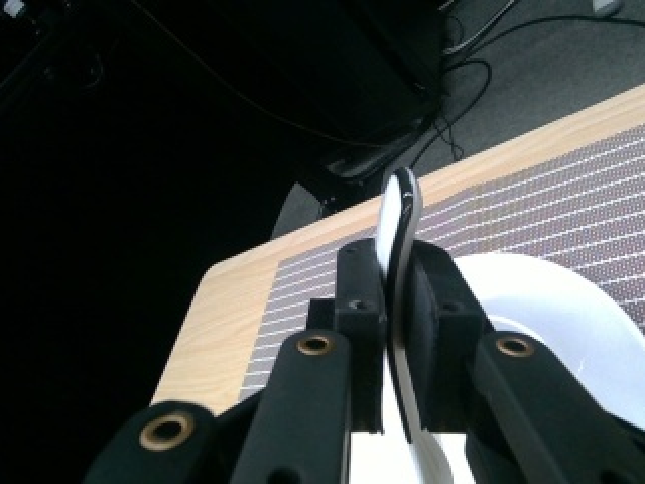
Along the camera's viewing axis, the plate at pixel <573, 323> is 21.6 centimeters out.
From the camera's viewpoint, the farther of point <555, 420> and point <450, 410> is point <450, 410>.
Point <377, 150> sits 173.5 centimeters from the camera.
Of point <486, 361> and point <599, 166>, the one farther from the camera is point <599, 166>.
